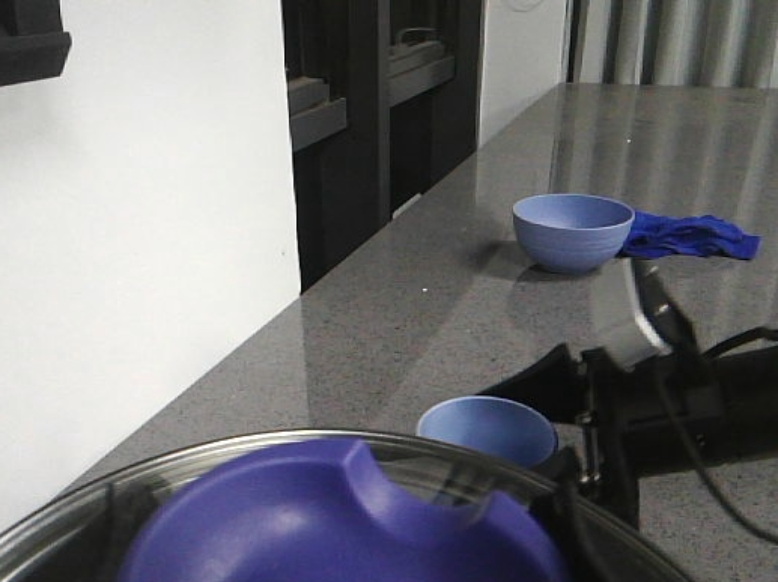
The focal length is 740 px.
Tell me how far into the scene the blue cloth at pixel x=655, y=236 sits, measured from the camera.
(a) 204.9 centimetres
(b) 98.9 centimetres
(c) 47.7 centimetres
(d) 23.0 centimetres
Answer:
b
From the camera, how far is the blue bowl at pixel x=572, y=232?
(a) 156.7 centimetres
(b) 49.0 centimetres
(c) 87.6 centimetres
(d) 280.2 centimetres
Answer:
c
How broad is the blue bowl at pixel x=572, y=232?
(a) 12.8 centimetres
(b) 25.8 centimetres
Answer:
a
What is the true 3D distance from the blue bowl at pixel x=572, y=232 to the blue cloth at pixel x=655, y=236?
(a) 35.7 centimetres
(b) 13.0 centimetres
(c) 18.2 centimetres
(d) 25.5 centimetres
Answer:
c
